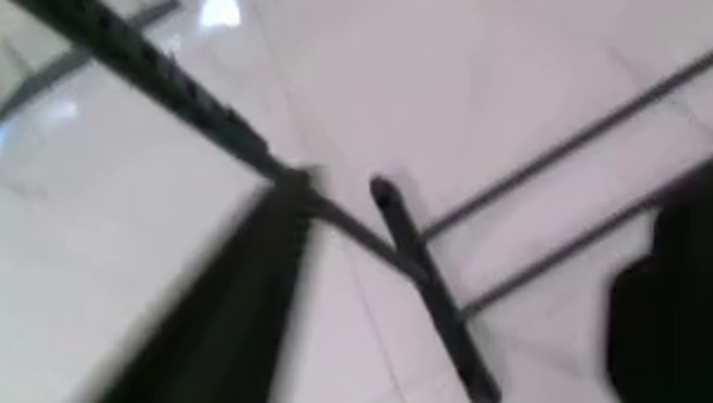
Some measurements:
> Compare the depth of the spot at pixel <406, 1> and the spot at pixel <351, 361>; which is closer to the camera?
the spot at pixel <351, 361>
> Under 300cm from the camera, the spot at pixel <418, 254>?
yes
> In this picture, how far from the camera is the spot at pixel <320, 316>?
about 118.4cm
> From the camera, how far is the spot at pixel <519, 245>?
about 108.6cm
> How far apart are the spot at pixel <519, 245> and the spot at pixel <351, 361> in real space, point to point?
about 29.6cm
